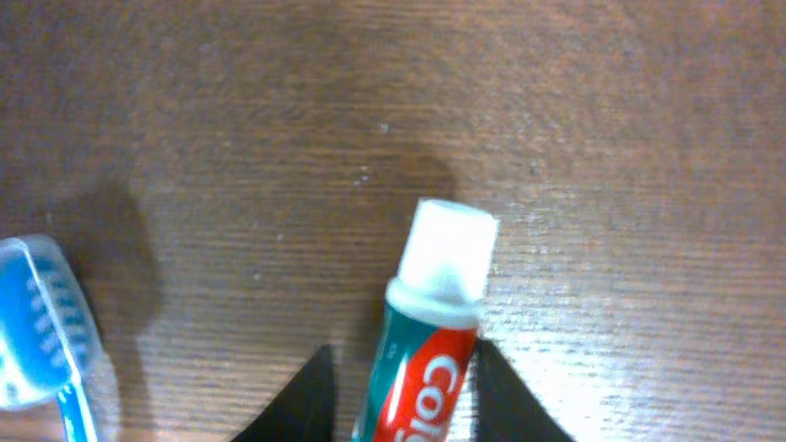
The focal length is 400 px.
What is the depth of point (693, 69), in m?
0.094
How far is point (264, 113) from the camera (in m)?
0.096
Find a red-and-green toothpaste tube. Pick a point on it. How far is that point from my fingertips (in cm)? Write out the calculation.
Where the fingertips would meet: at (388, 366), depth ≈ 9.5 cm
Red-and-green toothpaste tube: at (437, 286), depth ≈ 8.0 cm
Forward = object depth - fingertip depth = 8.0 - 9.5 = -1.5 cm
Right of the fingertips ≈ 1.0 cm
Down from the fingertips ≈ -2.1 cm
Distance = √(forward² + right² + down²) = √((-1.5)² + 1.0² + (-2.1)²) = 2.8 cm
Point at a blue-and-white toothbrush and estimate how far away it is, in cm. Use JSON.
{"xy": [50, 344], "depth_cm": 9.0}
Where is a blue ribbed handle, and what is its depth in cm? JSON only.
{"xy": [71, 398], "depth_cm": 9.5}
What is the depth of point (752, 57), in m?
0.094
